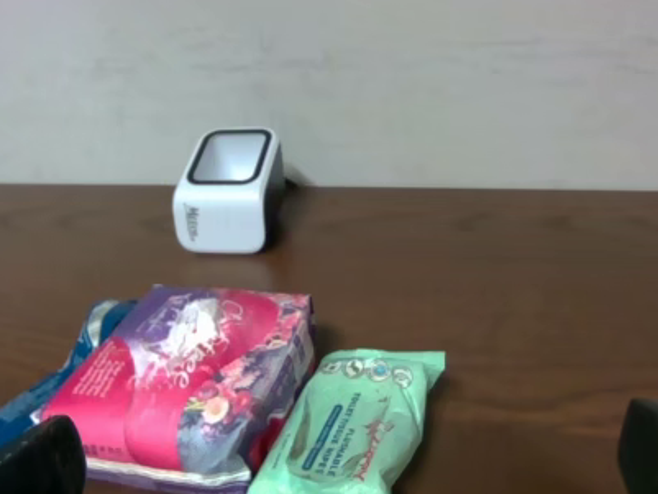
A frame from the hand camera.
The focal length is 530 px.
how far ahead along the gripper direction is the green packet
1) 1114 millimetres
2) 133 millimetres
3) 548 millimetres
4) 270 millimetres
2)
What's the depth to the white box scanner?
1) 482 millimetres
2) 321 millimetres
1)
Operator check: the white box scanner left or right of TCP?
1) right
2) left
2)
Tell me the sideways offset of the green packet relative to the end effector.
right 3 millimetres
